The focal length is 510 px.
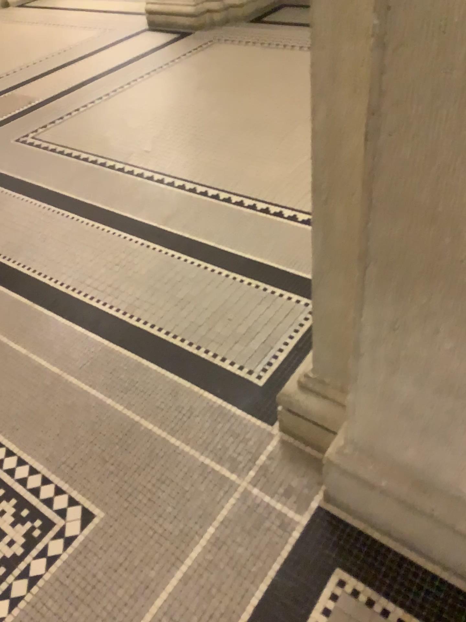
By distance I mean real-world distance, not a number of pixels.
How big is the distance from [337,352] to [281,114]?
258 centimetres

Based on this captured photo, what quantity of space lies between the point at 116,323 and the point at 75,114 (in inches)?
99.5

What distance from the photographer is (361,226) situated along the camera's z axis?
2.73 ft

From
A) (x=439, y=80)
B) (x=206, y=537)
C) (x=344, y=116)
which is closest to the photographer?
(x=439, y=80)

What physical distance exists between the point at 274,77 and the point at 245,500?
3542 millimetres

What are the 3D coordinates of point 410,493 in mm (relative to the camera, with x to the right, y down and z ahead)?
(418, 442, 1193)

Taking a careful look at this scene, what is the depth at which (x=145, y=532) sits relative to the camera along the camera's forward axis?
143cm

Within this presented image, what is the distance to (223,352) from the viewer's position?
1905 mm

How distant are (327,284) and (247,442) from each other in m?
0.65

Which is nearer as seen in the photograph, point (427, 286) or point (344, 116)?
point (427, 286)

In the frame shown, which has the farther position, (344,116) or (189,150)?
(189,150)

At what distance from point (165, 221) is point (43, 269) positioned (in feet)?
2.13

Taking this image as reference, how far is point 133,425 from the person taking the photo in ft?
5.62

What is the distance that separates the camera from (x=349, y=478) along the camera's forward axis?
51.7 inches

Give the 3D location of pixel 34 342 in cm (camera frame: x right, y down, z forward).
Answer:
(-80, 15, 207)

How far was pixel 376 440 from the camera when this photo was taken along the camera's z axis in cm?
118

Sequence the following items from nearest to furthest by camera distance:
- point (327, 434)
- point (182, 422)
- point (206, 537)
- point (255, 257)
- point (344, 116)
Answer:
point (344, 116)
point (206, 537)
point (327, 434)
point (182, 422)
point (255, 257)

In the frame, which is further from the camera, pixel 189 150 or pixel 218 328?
pixel 189 150

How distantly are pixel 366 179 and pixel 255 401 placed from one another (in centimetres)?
109

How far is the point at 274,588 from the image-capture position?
129 cm

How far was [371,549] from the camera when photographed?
1.33m

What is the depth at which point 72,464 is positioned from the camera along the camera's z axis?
1.62 meters

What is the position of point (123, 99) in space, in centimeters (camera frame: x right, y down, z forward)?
(-87, -164, 409)
